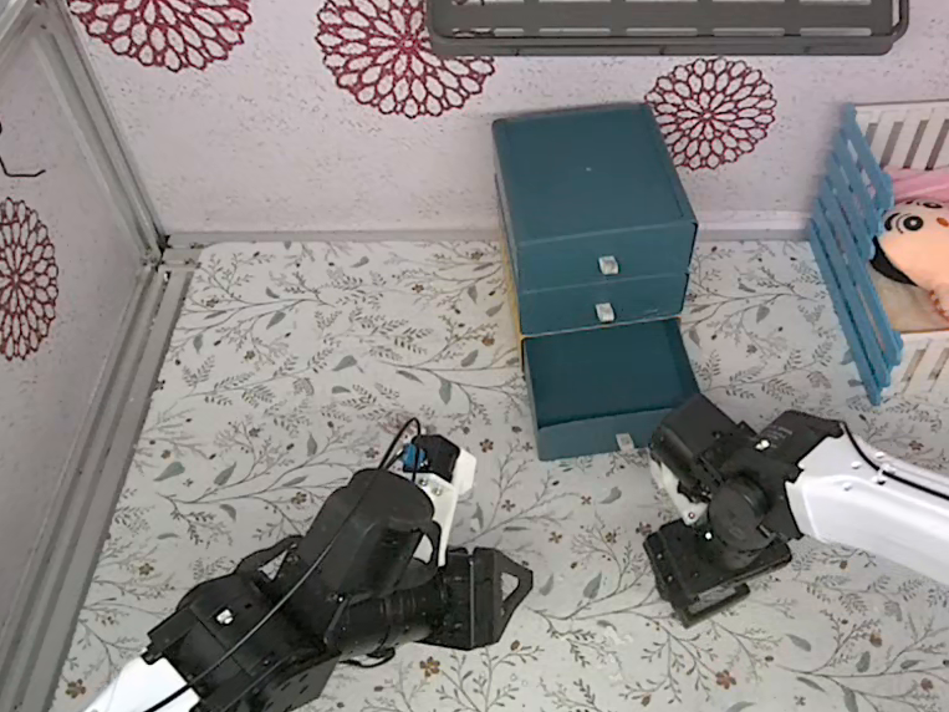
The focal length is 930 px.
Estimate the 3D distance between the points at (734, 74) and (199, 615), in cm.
85.9
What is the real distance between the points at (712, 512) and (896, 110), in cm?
60.4
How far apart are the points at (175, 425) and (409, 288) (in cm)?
32.4
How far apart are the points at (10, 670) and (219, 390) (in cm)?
34.8
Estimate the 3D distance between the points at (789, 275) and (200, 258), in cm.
77.9
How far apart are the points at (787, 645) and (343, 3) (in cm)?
82.0
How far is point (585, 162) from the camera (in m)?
1.011
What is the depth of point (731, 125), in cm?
117.4
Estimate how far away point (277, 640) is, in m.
0.516
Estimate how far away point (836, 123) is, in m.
1.126
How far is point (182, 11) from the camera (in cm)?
102.9
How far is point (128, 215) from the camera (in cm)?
123.9
